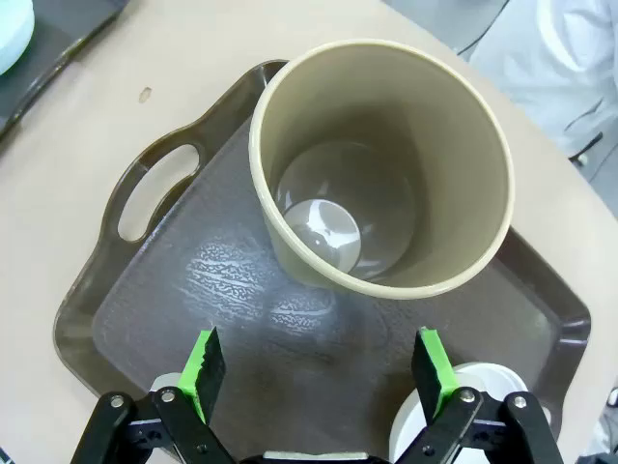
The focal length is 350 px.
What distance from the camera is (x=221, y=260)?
24.6 centimetres

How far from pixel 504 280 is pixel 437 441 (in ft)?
0.80

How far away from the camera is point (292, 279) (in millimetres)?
250

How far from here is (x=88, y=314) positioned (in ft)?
0.73

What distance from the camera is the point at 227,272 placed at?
9.63 inches

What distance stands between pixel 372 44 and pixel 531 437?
5.18 inches

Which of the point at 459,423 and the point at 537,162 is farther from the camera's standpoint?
the point at 537,162

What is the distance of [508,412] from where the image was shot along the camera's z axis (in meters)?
0.08

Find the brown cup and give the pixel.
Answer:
(381, 164)

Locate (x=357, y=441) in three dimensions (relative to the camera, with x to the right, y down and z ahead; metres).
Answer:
(0.036, 0.153, 0.236)

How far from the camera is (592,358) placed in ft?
0.92

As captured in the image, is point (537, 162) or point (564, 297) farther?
point (537, 162)

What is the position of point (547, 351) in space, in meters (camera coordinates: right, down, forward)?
(0.228, 0.107, 0.271)

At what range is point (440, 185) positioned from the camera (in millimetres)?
152

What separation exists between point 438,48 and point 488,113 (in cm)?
26.2

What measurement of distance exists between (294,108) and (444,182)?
74 millimetres

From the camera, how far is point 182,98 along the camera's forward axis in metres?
0.27

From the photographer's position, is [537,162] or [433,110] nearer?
[433,110]
